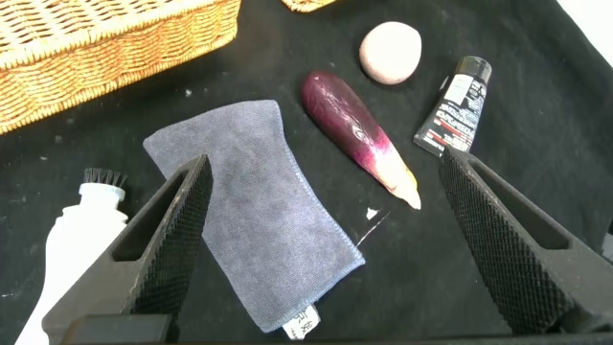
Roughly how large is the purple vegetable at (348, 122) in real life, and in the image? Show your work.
Physical size ≈ 16.8 cm
Edges: (307, 77), (420, 201)
Size in pixels = √((420 - 307)² + (201 - 77)²) = 168 px
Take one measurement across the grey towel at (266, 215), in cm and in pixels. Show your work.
Physical size ≈ 16.5 cm
Edges: (203, 114), (318, 297)
Size in pixels = √((318 - 203)² + (297 - 114)²) = 216 px
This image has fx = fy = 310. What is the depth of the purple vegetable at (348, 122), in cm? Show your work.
Distance = focal length · physical size / size in pixels = 310 · 16.8 / 168 = 31.0 cm
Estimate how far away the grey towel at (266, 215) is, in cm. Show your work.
Distance = focal length · physical size / size in pixels = 310 · 16.5 / 216 = 23.7 cm
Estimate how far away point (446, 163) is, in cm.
11.7
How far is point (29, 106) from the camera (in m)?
0.211
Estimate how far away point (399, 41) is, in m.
0.331
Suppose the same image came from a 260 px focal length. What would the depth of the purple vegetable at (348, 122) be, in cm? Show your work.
Distance = focal length · physical size / size in pixels = 260 · 16.8 / 168 = 26.0 cm
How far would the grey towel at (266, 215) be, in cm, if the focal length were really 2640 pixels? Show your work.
Distance = focal length · physical size / size in pixels = 2640 · 16.5 / 216 = 201.7 cm
